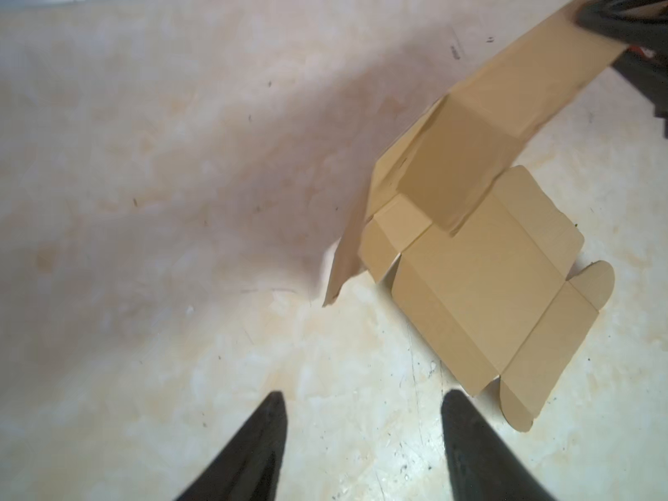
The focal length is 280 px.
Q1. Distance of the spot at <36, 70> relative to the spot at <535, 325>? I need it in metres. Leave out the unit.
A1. 0.538

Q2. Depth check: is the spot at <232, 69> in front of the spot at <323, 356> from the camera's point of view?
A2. No.

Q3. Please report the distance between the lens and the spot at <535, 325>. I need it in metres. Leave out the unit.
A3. 0.289

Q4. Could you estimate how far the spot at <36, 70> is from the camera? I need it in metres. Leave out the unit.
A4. 0.284

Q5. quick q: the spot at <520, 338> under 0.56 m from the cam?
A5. Yes.

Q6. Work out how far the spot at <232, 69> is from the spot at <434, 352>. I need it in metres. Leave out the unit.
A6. 0.347

